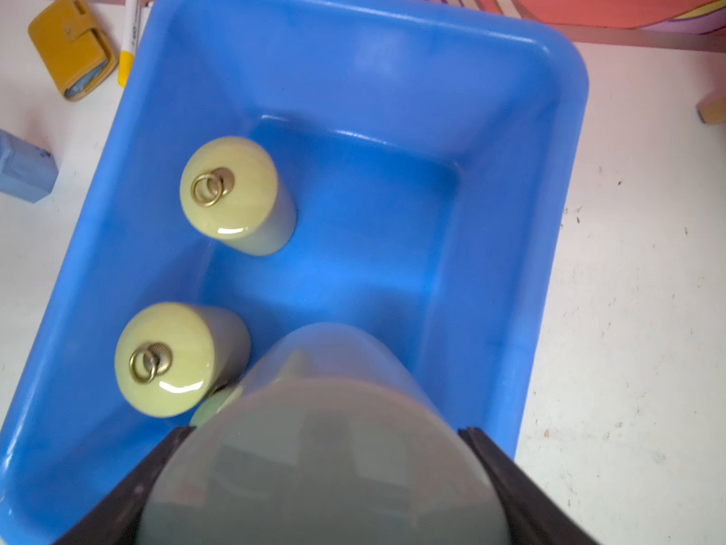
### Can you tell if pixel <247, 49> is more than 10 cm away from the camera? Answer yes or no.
yes

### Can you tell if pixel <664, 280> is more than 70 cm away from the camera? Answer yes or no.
no

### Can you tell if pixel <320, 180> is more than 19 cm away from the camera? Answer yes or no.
yes

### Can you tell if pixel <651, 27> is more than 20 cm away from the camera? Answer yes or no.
yes

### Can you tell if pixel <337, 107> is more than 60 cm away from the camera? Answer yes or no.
no

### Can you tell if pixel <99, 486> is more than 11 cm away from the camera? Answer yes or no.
yes

